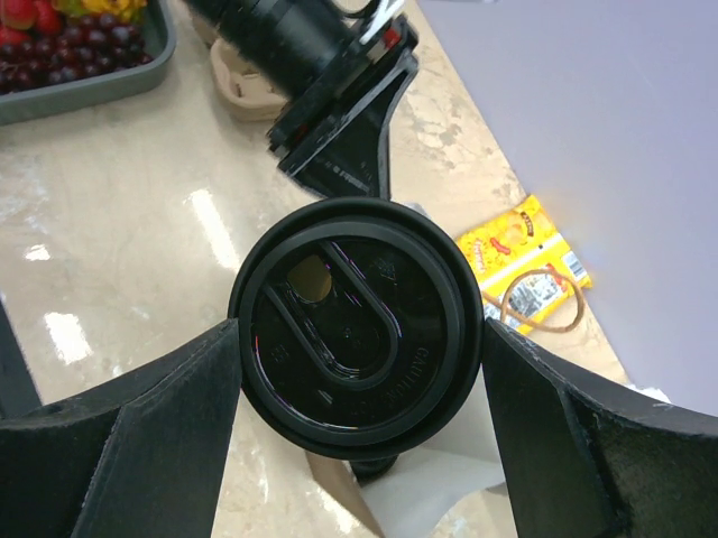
<question>Give me the width of the black lid seen at <355, 303>, please.</question>
<answer>75 millimetres</answer>
<question>Estimate the real-world distance between the black lid seen at <355, 303> and the yellow packet seen at <519, 241>.</question>
<answer>560 millimetres</answer>
